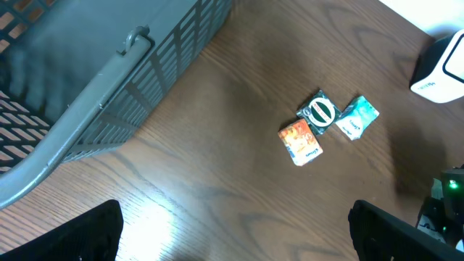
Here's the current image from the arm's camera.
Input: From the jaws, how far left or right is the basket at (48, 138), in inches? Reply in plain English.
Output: Measured sideways from the fingers, the position of the basket at (48, 138) is 5.1 in left.
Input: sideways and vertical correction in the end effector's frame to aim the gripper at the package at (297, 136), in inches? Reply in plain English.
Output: In the gripper frame, pointing the fingers straight at the package at (297, 136) calls for a shift of 4.6 in right and 5.0 in down.
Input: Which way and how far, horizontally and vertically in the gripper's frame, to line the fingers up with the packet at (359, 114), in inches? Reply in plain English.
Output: The sideways and vertical offset from the gripper's axis to the packet at (359, 114) is 9.6 in right and 3.9 in down.
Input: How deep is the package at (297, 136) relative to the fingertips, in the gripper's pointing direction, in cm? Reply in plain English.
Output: To be level with the package at (297, 136), the gripper must still advance 31.0 cm.
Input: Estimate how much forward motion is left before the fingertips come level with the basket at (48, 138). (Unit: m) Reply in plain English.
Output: The fingertips would draw even with the basket at (48, 138) after a forward move of 0.074 m.
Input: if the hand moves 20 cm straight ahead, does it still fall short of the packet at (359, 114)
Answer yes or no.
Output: yes
